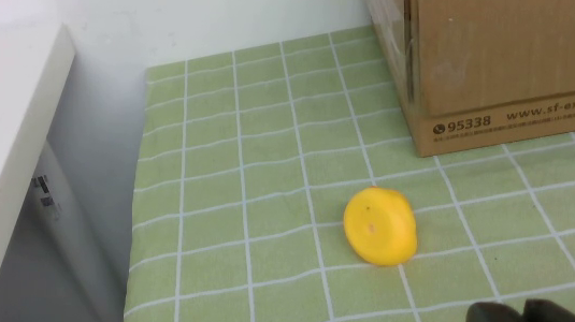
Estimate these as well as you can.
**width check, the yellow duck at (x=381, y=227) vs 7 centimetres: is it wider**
no

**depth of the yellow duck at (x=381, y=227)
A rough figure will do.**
Looks like 16 inches.

